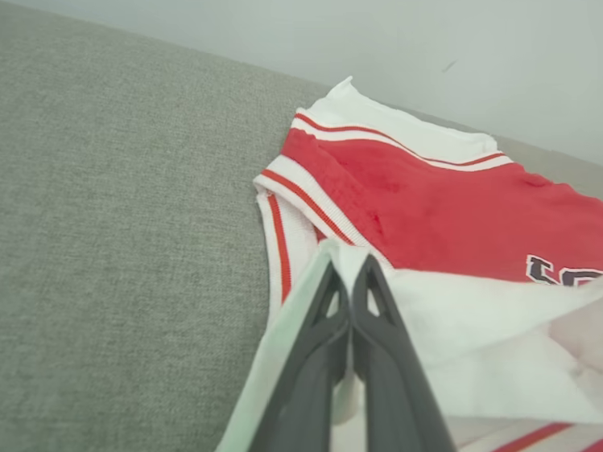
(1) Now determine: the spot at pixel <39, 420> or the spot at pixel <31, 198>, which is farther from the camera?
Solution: the spot at pixel <31, 198>
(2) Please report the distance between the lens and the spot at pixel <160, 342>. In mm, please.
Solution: about 129 mm
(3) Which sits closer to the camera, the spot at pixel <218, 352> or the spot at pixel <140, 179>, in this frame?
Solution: the spot at pixel <218, 352>
